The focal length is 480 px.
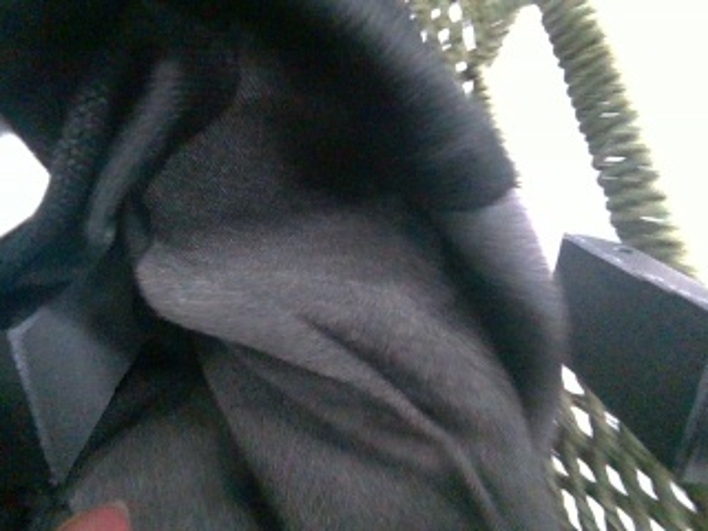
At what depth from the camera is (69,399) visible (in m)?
0.07

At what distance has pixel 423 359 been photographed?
0.245ft

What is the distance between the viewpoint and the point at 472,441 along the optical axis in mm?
75

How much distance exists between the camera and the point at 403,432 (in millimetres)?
73

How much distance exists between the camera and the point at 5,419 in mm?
63

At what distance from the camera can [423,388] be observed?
0.245 ft

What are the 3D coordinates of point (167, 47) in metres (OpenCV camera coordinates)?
(-0.030, -0.035, 0.075)

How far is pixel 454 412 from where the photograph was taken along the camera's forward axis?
0.07 m

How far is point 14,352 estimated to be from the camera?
0.203ft

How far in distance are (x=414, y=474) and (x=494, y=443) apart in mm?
13

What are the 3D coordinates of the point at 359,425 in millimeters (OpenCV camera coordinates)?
(1, 24, 73)

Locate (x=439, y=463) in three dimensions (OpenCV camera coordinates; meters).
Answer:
(0.013, 0.030, 0.073)

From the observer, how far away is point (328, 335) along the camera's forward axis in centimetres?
7.4
